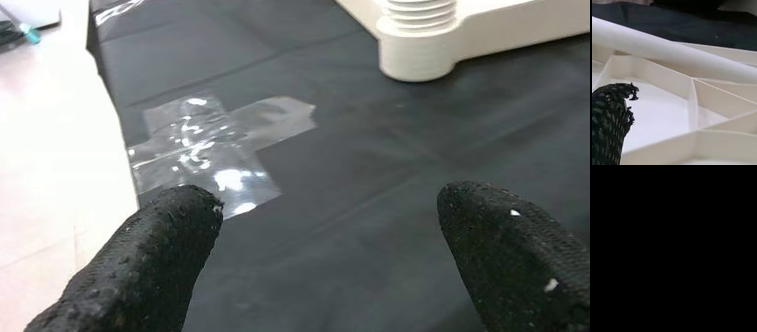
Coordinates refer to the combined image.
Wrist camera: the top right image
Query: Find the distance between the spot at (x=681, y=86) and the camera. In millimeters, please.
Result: 302 mm
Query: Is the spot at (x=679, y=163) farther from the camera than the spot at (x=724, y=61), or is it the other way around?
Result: the spot at (x=724, y=61)
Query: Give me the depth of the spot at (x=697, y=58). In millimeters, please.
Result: 339 mm
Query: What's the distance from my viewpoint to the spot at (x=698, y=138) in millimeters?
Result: 218 mm
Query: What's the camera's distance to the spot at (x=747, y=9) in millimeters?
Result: 856 mm
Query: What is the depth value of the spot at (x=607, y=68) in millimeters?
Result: 314 mm
